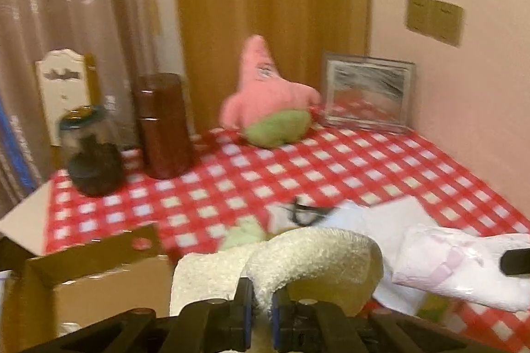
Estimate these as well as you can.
Input: width of the brown canister at [167, 145] (cm)? Answer in JSON.
Output: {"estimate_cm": 9.6}
Input: The cloth at [453, 263] or the pink starfish plush at [269, 105]: which one is farther away from the camera? Answer in JSON.
Output: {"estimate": "pink starfish plush"}
Input: distance from camera to the brown canister at [167, 145] (cm)? Answer in JSON.
Output: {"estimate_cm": 65.2}
